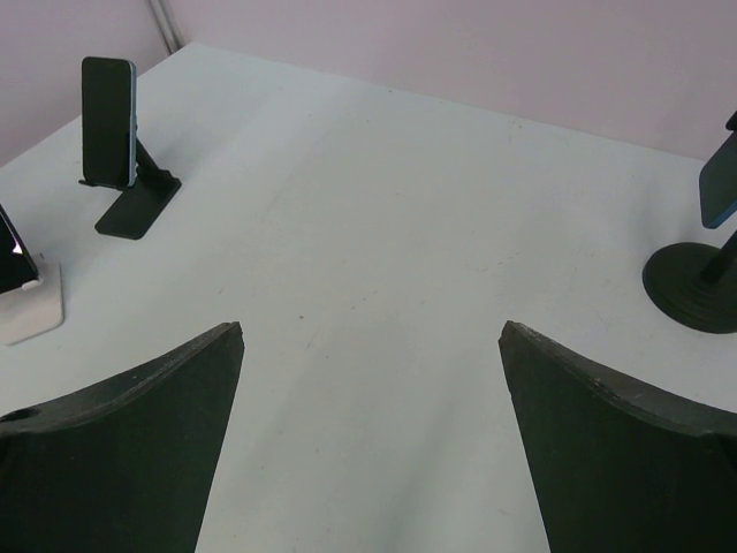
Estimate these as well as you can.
Question: is the glossy black phone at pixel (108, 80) down or up from the low white stand at pixel (31, 310) in the photo? choose one
1. down
2. up
Answer: 2. up

Question: Compared with the base plate at pixel (699, 305), is the low white stand at pixel (31, 310) on the right or the left in the picture?
1. right
2. left
Answer: 2. left

Question: Picture-wise, does getting the base plate at pixel (699, 305) to the glossy black phone require moving it down or up?
1. down
2. up
Answer: 2. up

Question: left or right: which way does the base plate at pixel (699, 305) go to reach the glossy black phone?
1. right
2. left
Answer: 2. left

